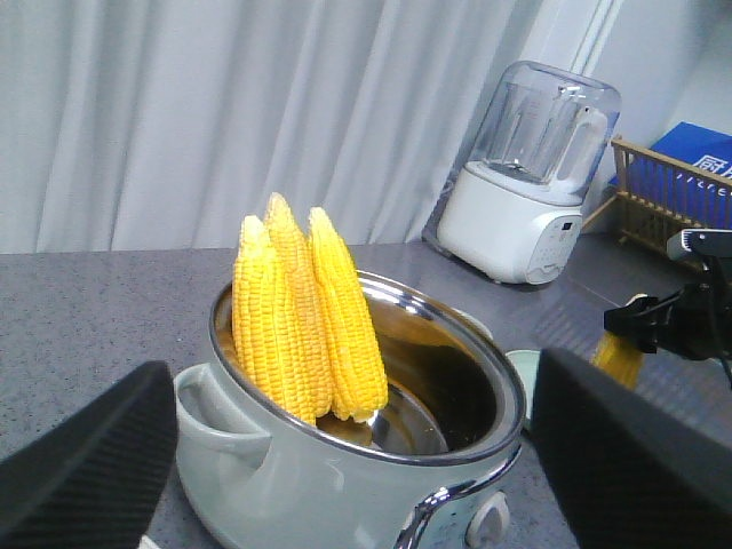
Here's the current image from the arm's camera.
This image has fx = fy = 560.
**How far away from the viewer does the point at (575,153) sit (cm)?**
About 97.8 cm.

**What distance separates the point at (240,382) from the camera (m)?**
About 0.338 m.

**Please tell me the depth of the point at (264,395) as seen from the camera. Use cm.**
About 33.4 cm.

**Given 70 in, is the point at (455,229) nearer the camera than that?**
Yes.

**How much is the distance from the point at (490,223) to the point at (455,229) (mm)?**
About 70 mm.

